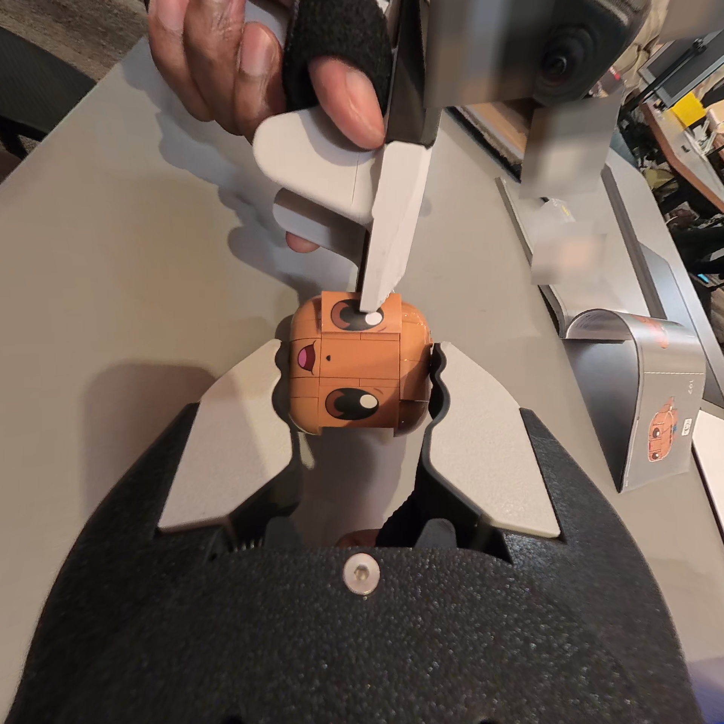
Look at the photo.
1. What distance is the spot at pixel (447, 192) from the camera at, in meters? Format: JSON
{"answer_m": 0.284}
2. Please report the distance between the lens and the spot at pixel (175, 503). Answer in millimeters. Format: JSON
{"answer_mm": 63}
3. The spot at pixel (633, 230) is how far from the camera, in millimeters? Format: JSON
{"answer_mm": 478}
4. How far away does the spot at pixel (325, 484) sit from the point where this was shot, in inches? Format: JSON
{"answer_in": 5.7}
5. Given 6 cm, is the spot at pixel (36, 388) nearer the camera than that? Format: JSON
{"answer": false}
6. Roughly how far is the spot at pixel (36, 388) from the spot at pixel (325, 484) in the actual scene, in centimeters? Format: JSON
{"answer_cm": 11.9}
